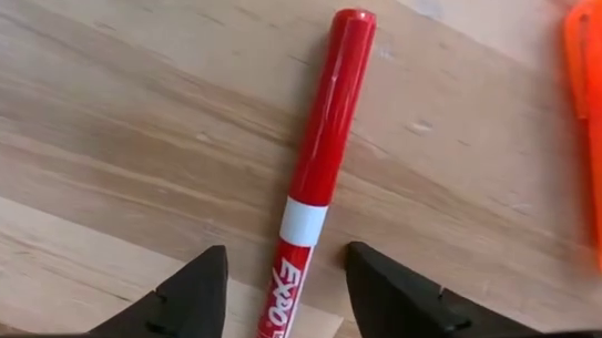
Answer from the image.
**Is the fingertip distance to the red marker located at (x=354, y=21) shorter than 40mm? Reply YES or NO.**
NO

